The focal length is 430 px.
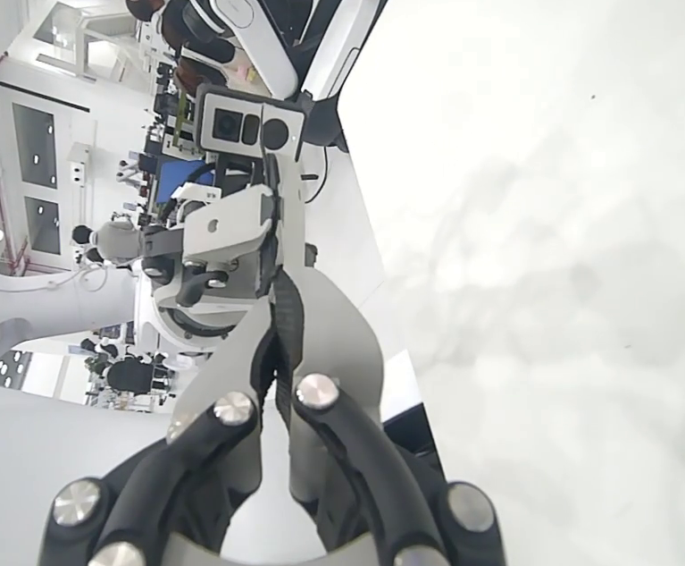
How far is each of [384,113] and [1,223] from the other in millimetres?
6484

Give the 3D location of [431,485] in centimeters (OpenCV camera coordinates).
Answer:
(1.6, 3.7, 7.5)

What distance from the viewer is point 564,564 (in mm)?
210

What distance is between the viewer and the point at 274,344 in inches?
4.29

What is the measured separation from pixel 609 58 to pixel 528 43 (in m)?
0.069

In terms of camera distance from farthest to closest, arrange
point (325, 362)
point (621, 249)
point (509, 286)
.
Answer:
point (509, 286)
point (621, 249)
point (325, 362)

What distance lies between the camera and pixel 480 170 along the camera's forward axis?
31.9 cm

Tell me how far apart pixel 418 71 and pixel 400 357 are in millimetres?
578

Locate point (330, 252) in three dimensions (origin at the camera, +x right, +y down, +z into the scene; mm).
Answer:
(-61, -157, 2071)

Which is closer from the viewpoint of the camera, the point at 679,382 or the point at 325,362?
the point at 325,362

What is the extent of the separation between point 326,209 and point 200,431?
85.22 inches

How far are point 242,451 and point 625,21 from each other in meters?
0.297

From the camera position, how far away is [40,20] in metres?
4.481

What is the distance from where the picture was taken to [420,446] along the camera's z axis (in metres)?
0.825

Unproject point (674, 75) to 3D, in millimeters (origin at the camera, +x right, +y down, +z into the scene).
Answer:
(156, -98, 222)

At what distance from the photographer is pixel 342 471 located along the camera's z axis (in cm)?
7.4

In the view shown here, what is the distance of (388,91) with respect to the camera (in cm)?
45.8

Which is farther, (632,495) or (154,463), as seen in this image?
(632,495)

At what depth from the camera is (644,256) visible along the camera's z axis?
0.215 meters

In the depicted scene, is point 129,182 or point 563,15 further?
point 129,182

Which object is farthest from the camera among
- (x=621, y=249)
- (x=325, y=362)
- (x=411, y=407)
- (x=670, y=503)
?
(x=411, y=407)

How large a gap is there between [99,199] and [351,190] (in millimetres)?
4700

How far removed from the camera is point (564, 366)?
234 mm
